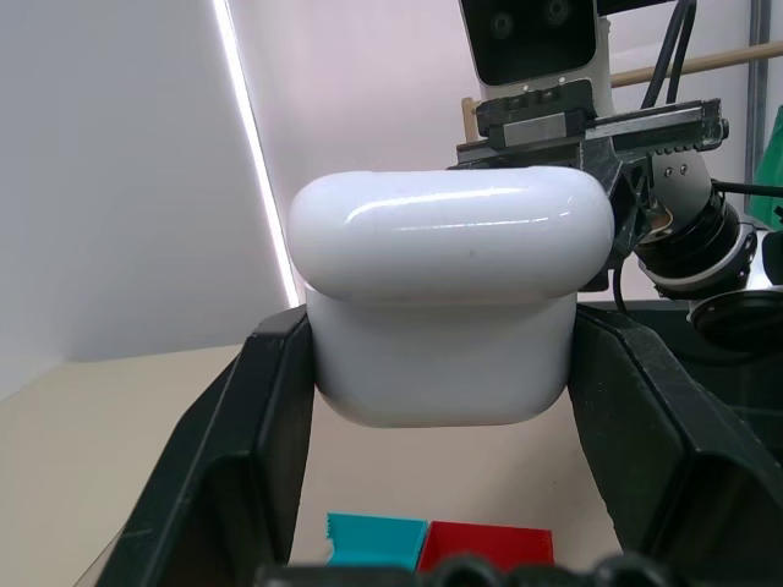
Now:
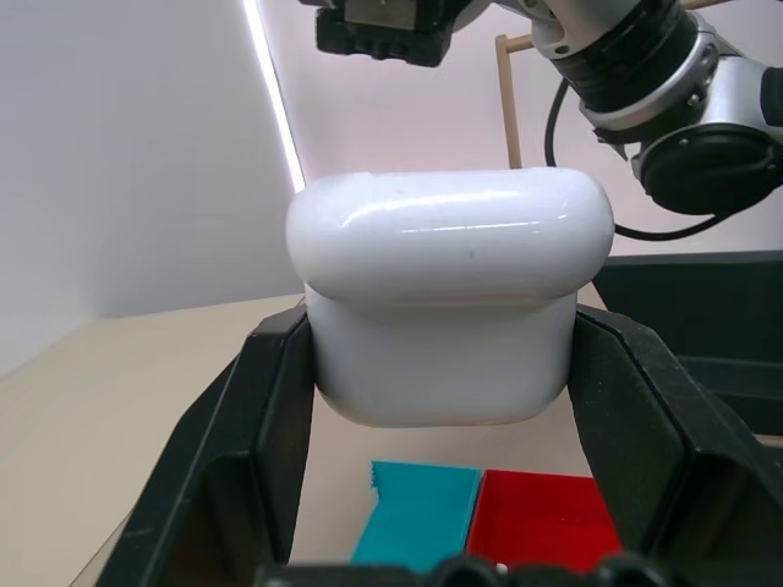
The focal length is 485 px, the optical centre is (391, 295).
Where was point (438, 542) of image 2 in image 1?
out of view
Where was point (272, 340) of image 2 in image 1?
on the gripper
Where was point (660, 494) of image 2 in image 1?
on the gripper
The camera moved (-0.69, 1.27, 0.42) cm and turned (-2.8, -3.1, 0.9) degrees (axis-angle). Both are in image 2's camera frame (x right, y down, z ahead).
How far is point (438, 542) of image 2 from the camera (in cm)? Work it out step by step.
In image 1: out of view, so can't triangulate
Depth by eye: about 29.0 cm
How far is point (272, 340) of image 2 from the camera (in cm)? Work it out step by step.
In image 1: it moves with the camera, so can't triangulate
Depth by eye: about 7.9 cm
